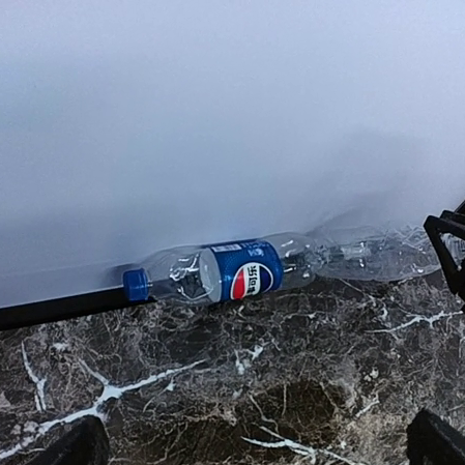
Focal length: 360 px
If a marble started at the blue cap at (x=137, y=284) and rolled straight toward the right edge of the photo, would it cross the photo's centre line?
yes

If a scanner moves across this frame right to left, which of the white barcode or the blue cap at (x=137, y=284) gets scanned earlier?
the white barcode

